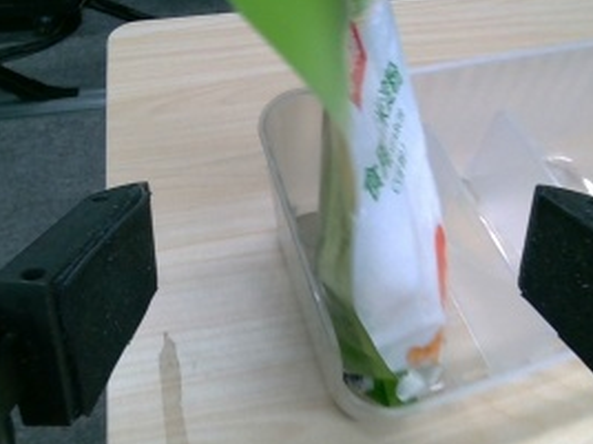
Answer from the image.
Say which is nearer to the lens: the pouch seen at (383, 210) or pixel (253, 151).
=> The pouch seen at (383, 210).
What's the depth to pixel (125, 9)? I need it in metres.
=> 1.41 meters.
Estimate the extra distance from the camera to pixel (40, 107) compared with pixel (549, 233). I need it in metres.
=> 1.11 meters.
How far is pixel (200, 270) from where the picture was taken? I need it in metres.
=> 0.28 meters.
